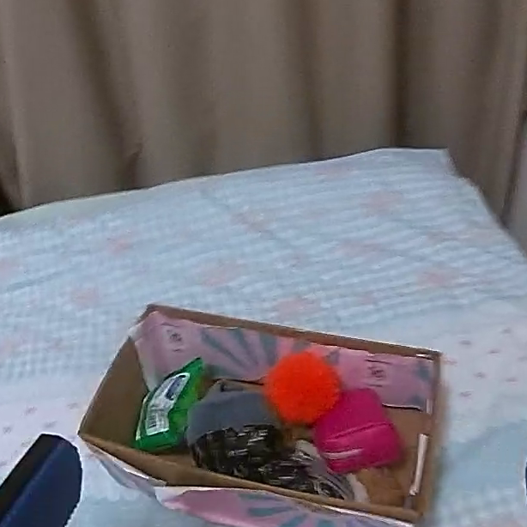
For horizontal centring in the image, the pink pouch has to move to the left.
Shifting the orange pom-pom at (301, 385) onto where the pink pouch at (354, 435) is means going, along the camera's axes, 4.5 cm right, 3.6 cm down and 5.1 cm back.
